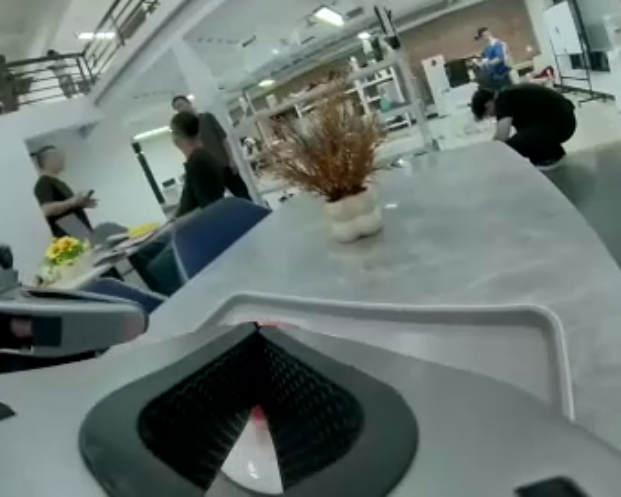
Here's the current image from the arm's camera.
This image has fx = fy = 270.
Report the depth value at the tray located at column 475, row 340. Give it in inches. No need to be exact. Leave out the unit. 9
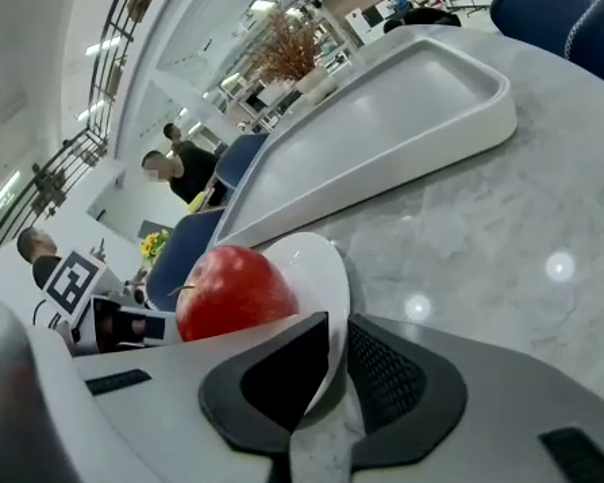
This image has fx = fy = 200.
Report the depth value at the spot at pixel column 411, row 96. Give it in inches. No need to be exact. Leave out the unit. 6
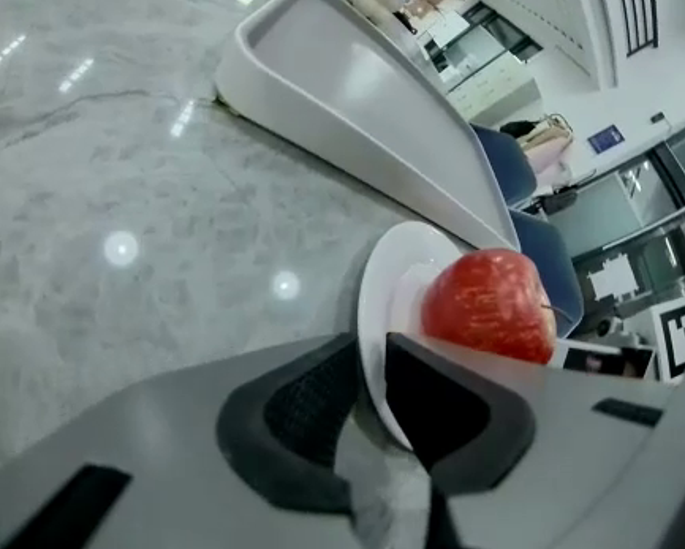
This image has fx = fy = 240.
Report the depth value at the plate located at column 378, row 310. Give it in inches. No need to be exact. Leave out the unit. 5
